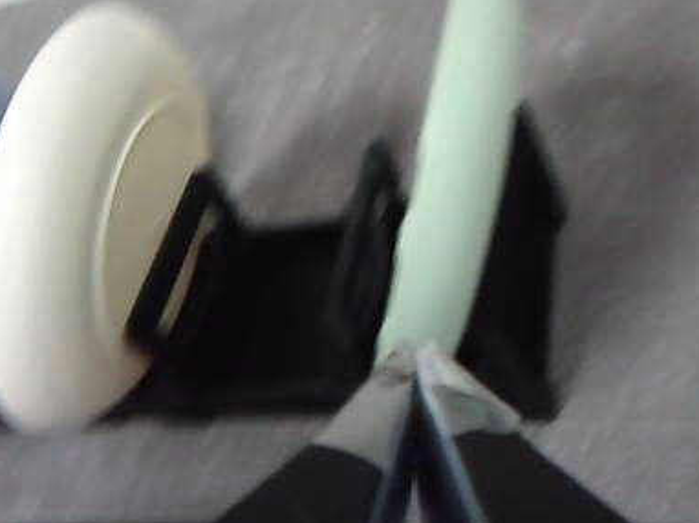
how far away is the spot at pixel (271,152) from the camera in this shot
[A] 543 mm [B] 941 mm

A

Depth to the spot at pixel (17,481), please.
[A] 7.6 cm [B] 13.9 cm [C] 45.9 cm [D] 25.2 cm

C

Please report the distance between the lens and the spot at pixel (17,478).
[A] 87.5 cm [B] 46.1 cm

B

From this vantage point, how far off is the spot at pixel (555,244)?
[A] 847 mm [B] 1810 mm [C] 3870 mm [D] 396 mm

D

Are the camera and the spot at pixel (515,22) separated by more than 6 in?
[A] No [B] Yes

B

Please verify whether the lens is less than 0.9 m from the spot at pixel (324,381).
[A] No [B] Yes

B

